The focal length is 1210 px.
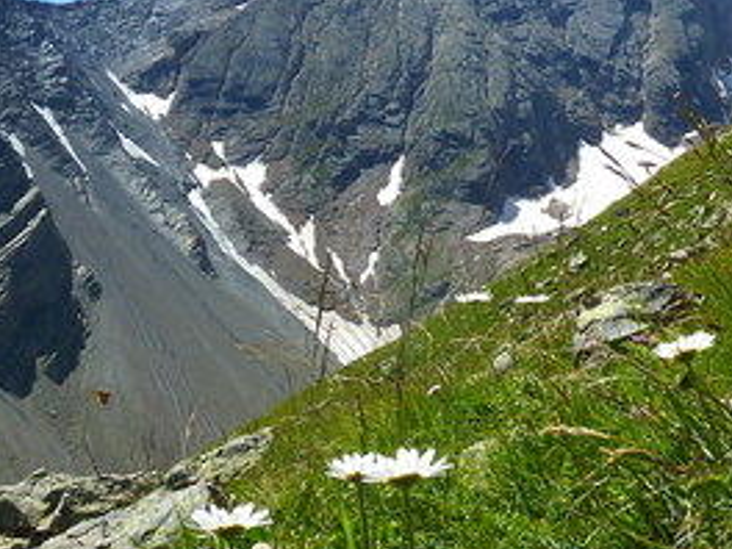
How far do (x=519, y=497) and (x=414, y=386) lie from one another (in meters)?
3.53

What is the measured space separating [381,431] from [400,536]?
151cm

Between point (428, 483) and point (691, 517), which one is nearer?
point (691, 517)

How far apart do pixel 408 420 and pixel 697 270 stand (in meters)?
1.93

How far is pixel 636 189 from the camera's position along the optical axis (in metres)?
6.03

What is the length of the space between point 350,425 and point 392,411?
135 centimetres

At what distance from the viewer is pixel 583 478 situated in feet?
13.8

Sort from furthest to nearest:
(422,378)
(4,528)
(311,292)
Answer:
(4,528), (422,378), (311,292)

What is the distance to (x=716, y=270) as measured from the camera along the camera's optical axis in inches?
233

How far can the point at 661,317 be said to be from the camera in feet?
22.6

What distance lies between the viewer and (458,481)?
5552mm

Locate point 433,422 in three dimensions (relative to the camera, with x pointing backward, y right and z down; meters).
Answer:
(-7.12, 0.41, 0.88)

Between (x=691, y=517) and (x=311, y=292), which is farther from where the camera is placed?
(x=311, y=292)

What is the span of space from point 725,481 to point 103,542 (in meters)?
9.27

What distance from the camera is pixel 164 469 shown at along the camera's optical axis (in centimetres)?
1740

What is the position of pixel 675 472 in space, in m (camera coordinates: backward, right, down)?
(-3.72, 0.96, 0.62)

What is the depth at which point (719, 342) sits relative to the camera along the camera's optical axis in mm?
5417

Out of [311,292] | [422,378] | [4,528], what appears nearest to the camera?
[311,292]

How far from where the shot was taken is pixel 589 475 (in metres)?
4.24

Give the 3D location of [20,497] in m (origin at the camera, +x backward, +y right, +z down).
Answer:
(-19.38, -5.39, 3.50)

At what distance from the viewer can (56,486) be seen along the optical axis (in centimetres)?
2022

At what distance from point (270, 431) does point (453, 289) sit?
6.70 meters

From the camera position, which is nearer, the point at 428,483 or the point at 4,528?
the point at 428,483
